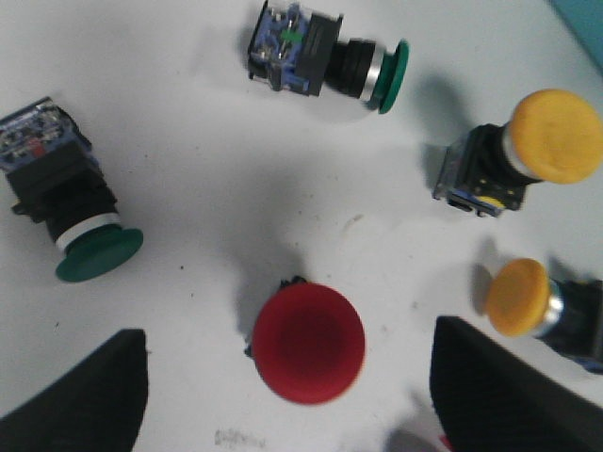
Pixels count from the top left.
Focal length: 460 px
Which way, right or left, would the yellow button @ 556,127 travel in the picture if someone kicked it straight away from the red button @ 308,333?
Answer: right
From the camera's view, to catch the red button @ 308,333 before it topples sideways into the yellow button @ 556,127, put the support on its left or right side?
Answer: right
